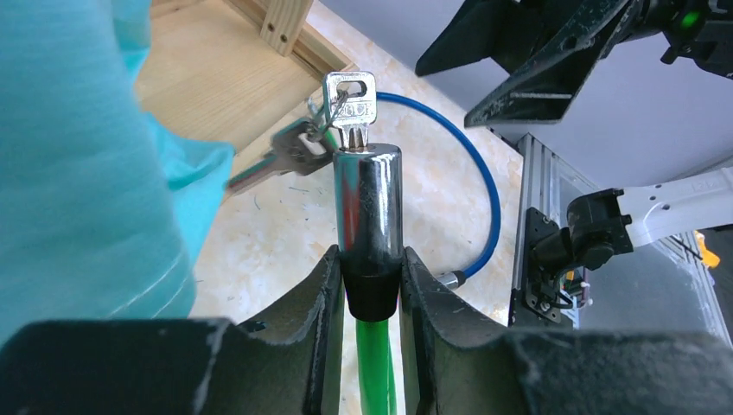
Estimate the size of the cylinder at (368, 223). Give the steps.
True size ~ 5.9 cm
Edge pixels: (367, 145), (371, 321)
Apparent size = sqrt((371 - 367)**2 + (321 - 145)**2) = 176 px
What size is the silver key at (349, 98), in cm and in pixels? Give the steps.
True size ~ 2.3 cm
Edge pixels: (348, 72), (352, 148)
Apparent size = sqrt((352 - 348)**2 + (148 - 72)**2) = 76 px
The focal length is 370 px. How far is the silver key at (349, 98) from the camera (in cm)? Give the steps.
Distance = focal length * true size / apparent size = 370 * 2.3 / 76 = 11.2 cm
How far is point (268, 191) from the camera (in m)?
0.420
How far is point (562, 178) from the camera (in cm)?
77.0
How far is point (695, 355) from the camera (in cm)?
3.2
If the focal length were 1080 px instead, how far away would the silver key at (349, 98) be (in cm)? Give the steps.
Distance = focal length * true size / apparent size = 1080 * 2.3 / 76 = 32.7 cm
